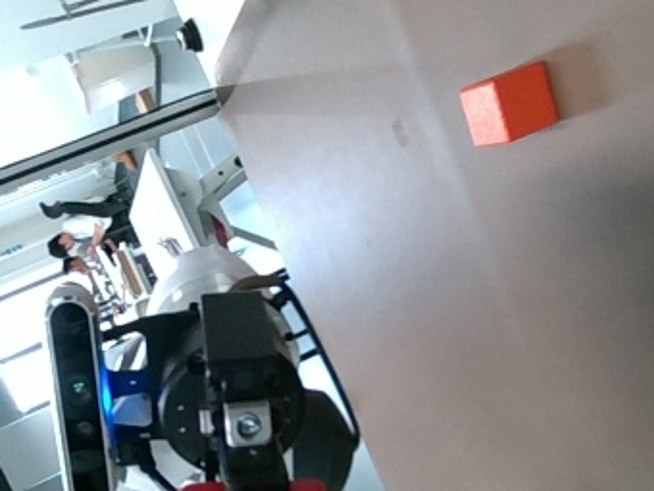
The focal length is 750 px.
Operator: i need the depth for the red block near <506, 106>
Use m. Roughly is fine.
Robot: Approximately 0.57 meters.
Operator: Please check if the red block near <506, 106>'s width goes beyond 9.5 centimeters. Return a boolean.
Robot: False
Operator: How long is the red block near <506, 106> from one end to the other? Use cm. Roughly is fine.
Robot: It comes to about 7 centimeters.
